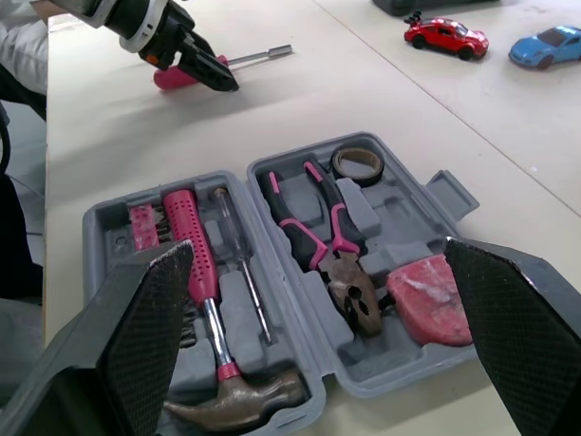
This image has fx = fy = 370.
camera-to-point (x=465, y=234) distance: 27.2 centimeters
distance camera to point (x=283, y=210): 27.8 centimeters
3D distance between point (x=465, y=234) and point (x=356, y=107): 18.1 centimeters
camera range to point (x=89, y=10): 31.8 centimeters
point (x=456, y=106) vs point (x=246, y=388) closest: Point (x=246, y=388)
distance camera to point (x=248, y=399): 19.3 centimeters
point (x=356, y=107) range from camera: 38.7 centimeters
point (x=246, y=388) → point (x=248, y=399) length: 0.6 centimeters
